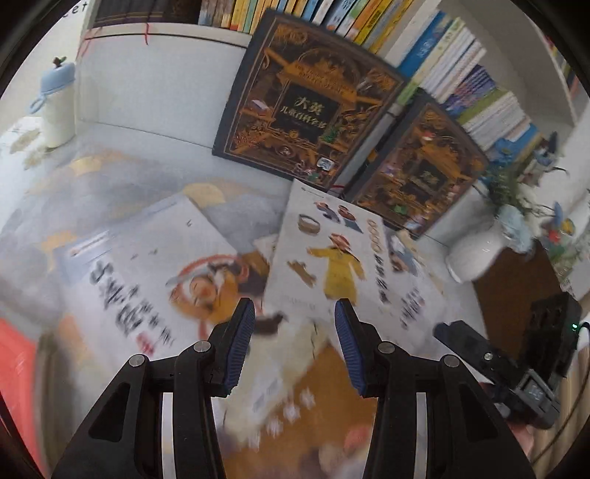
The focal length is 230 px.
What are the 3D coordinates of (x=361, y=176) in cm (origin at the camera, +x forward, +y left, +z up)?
(33.5, -10.8, 11.0)

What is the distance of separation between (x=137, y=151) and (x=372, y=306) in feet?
1.259

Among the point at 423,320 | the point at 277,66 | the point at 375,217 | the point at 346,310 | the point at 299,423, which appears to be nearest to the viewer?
the point at 346,310

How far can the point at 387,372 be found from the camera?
6.6 centimetres

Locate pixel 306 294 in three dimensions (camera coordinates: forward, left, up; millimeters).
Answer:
(218, -13, -48)

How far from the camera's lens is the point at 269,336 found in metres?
0.181

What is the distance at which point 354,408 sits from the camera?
17.0 cm

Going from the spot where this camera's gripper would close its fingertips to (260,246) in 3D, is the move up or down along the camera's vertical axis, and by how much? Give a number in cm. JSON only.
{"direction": "up", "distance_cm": 3.4}

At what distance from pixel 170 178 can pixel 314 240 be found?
0.664 ft

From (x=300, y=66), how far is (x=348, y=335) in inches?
11.08

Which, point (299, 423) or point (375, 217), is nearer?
point (299, 423)

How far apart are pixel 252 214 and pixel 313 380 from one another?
0.652 ft

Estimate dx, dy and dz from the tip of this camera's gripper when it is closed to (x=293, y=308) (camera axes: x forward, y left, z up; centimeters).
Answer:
(7.2, -0.1, -2.3)

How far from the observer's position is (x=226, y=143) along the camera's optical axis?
0.988 ft

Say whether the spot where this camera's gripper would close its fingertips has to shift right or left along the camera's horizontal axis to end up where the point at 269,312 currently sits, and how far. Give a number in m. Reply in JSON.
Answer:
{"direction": "left", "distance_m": 0.021}

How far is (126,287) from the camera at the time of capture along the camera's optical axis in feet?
0.486

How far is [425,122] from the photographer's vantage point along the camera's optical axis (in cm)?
24.7

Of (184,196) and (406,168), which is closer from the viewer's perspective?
(184,196)

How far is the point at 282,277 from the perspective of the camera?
0.716 feet

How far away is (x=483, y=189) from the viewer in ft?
1.173

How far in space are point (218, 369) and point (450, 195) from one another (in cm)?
43.5

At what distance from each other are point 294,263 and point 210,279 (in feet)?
0.290

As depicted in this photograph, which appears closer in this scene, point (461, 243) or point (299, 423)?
point (299, 423)

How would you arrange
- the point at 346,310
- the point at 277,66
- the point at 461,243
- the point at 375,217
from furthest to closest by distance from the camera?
1. the point at 461,243
2. the point at 375,217
3. the point at 277,66
4. the point at 346,310

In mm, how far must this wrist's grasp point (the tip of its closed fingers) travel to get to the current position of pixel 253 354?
71

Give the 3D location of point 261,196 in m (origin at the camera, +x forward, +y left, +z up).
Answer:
(0.303, 0.043, 0.067)

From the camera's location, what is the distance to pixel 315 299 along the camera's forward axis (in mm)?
219
